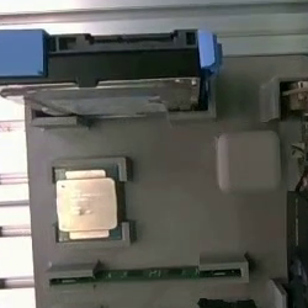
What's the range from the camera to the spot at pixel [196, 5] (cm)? About 37.2 cm
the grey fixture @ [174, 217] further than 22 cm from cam Yes
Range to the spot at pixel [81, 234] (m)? About 0.358 m
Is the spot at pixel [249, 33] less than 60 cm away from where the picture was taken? Yes
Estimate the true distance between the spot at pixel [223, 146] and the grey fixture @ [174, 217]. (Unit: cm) About 14.8 cm
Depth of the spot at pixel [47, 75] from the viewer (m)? About 0.220 m
